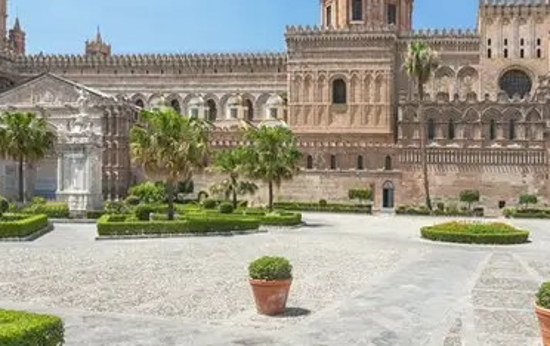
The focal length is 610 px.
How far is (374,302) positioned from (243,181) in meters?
32.6

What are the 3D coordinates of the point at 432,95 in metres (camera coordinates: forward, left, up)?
(57.31, -14.53, 7.23)

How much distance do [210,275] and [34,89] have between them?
43753 millimetres

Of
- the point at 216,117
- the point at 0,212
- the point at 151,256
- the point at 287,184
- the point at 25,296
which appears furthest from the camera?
the point at 216,117

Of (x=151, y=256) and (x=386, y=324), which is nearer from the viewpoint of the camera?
(x=386, y=324)

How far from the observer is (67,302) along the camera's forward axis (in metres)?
14.0

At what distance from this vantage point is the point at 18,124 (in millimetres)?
39194

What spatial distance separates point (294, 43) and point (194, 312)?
154ft

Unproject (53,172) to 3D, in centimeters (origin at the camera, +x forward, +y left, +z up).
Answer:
(5725, 2094, 7)

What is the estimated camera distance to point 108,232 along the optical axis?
1108 inches

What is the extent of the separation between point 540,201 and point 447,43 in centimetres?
1676

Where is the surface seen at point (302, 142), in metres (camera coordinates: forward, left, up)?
(55.15, -2.42, 2.75)

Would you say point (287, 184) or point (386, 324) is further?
point (287, 184)

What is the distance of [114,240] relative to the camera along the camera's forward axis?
89.8 feet

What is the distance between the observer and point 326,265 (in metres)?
20.3

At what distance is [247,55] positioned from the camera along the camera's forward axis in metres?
62.8

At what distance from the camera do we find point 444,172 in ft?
173

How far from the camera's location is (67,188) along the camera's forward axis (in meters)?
40.9

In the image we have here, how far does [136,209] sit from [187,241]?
678 cm

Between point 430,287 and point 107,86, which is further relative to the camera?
point 107,86

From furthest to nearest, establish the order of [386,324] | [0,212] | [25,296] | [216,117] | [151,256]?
1. [216,117]
2. [0,212]
3. [151,256]
4. [25,296]
5. [386,324]

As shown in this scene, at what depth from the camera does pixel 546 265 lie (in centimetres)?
2106

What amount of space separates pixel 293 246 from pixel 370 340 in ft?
48.1
